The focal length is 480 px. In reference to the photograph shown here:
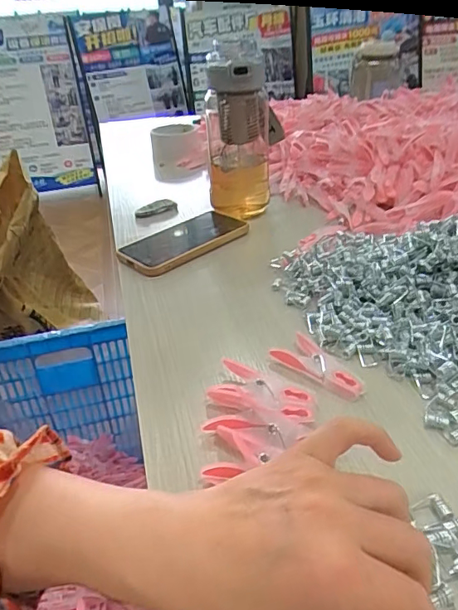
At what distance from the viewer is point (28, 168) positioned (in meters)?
2.64

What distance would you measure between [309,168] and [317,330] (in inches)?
14.88

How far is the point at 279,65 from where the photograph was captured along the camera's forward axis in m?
2.47

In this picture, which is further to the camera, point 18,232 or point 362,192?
point 18,232

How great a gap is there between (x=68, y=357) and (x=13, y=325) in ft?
1.08

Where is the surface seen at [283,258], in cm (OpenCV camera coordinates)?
(5.9, -5.1, 52.6)

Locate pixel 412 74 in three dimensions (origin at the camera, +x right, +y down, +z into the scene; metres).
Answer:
(0.919, -1.156, 2.414)

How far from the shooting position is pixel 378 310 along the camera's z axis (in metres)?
0.43

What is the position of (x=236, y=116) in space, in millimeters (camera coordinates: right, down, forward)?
(9, -233, 596)

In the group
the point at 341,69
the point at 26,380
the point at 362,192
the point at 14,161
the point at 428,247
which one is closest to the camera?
the point at 428,247

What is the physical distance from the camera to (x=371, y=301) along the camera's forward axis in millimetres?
442

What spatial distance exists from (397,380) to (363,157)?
1.358ft

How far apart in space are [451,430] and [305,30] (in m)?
2.48

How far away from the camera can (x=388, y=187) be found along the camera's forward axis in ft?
2.07

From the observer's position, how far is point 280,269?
1.700ft

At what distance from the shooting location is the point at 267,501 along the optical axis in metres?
0.21

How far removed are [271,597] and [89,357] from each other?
94.0 cm

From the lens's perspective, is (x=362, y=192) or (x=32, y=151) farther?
(x=32, y=151)

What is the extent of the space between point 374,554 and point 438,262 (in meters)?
0.31

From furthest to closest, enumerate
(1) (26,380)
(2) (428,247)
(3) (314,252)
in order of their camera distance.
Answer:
(1) (26,380), (3) (314,252), (2) (428,247)

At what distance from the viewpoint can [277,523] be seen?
201 mm

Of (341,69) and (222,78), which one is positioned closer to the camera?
(222,78)

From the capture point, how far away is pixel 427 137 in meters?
0.65
